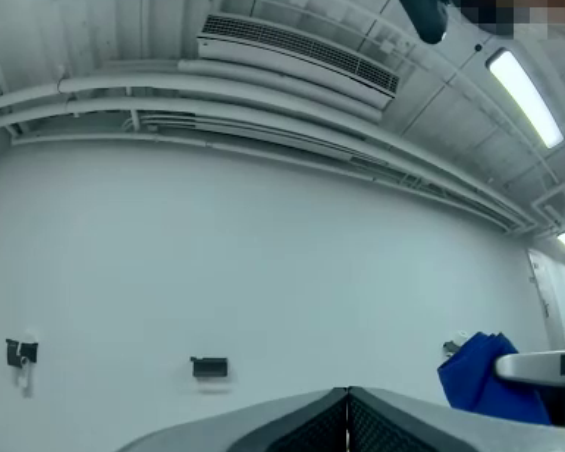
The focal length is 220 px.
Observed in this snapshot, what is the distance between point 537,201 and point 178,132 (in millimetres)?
3943

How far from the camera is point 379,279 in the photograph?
4.865 feet

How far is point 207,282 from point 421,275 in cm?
162.5

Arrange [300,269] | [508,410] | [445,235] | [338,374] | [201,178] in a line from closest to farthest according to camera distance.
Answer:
[508,410]
[338,374]
[300,269]
[201,178]
[445,235]

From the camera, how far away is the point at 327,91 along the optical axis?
1.46 m

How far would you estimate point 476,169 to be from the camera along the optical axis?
197.8cm

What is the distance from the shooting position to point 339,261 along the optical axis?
1494 mm

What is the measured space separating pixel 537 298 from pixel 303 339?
152.22 inches

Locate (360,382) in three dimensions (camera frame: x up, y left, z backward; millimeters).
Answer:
(-934, -427, -1056)

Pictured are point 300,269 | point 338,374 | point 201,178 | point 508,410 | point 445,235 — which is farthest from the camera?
point 445,235

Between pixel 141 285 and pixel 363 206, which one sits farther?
pixel 363 206

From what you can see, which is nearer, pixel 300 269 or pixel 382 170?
pixel 300 269

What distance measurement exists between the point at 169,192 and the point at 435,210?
2.46m

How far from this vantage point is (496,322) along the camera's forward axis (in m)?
1.48

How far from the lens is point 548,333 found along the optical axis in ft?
5.04

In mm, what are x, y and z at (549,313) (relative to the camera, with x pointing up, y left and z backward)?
(-1176, -4249, -1741)

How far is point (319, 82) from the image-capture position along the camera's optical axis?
145.0cm

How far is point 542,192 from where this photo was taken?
6.156ft

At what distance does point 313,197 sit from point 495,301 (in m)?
2.29

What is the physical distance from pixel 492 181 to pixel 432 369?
235.9cm

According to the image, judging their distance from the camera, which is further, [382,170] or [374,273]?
[382,170]

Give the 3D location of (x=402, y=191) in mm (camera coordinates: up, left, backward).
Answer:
(405, -1204, -2098)

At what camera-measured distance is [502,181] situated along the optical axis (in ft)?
6.52
